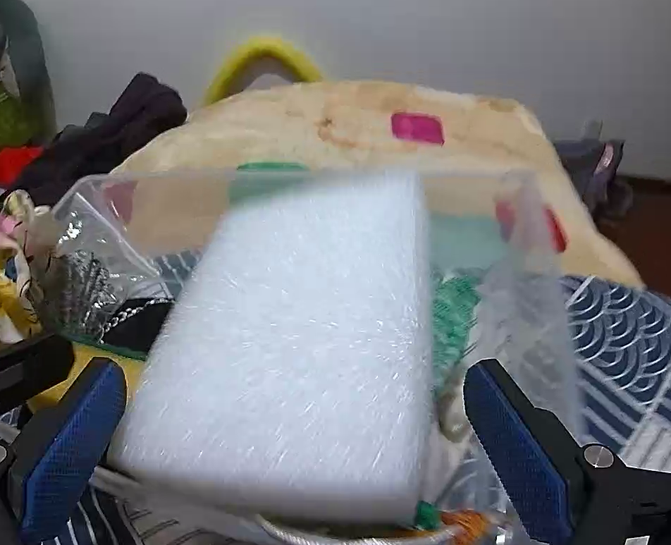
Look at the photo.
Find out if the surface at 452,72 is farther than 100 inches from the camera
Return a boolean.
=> false
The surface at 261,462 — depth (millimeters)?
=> about 91 millimeters
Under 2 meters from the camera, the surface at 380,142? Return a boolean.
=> true
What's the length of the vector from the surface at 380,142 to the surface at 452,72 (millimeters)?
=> about 959 millimeters
